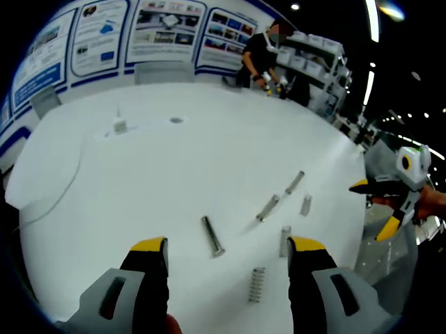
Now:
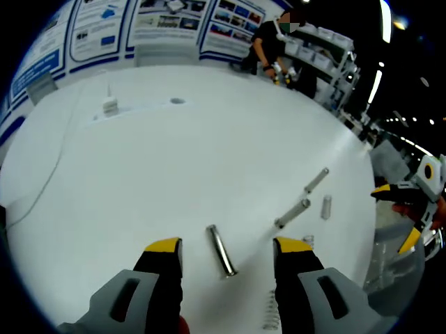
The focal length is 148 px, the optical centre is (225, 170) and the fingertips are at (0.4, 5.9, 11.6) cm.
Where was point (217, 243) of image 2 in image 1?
[209, 228]
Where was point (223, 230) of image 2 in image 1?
[214, 220]
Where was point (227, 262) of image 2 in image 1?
[216, 242]
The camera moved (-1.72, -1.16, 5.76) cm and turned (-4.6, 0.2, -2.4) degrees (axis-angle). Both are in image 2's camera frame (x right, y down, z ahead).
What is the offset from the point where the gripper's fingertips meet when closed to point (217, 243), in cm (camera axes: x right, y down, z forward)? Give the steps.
Same point in image 1: (209, 228)
Lens distortion: small
Corrected for the turn = (209, 228) rotated by (4.6, -0.2, 2.4) degrees = (207, 214)
Parallax in y = 214 − 243 = -29 px
Pixels from centre = 214 − 170 = 44 px
Depth = (focal length × move down − pixels from centre × move ahead) / parallax = (148 × (-1.16) − 44 × 5.76) / (-29) = (-171.68 − 253.44) / (-29) = -425.12 / (-29) = 14.7 cm
Right of the camera ≈ -0.8 cm
Down from the camera ≈ 8.0 cm
Offset = (right, down, depth) − fingertips = (-0.8, 8.0, 14.7) − (0.4, 5.9, 11.6) = (-1.2, 2.1, 3.1) cm
Between the fingers? no
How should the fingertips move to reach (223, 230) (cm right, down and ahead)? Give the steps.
Same point in image 1: (214, 220)
Lens distortion: small
Corrected for the turn = (214, 220) rotated by (4.6, -0.2, 2.4) degrees = (212, 207)
Parallax in y = 207 − 230 = -23 px
Pixels from centre = 207 − 170 = 37 px
Depth = (focal length × move down − pixels from centre × move ahead) / parallax = (148 × (-1.16) − 37 × 5.76) / (-23) = (-171.68 − 213.12) / (-23) = -384.8 / (-23) = 16.7 cm
Right of the camera ≈ -0.2 cm
Down from the camera ≈ 7.2 cm
Offset = (right, down, depth) − fingertips = (-0.2, 7.2, 16.7) − (0.4, 5.9, 11.6) = (-0.6, 1.3, 5.1) cm
Between the fingers? no
